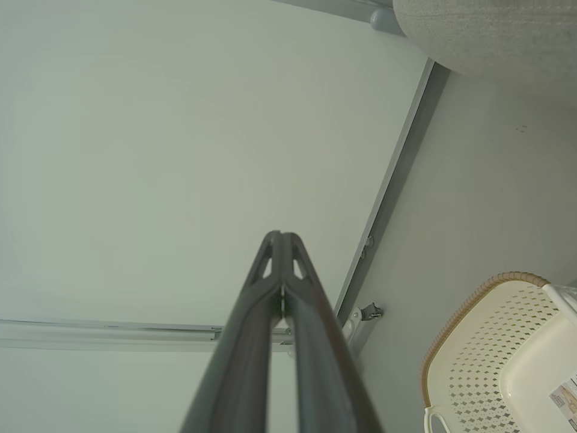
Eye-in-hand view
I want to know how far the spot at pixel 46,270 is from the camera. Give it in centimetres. 82.6 centimeters or so.
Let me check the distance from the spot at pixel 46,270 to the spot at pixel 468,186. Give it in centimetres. 113.9 centimeters
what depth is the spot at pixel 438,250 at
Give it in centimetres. The depth is 70.5 centimeters.
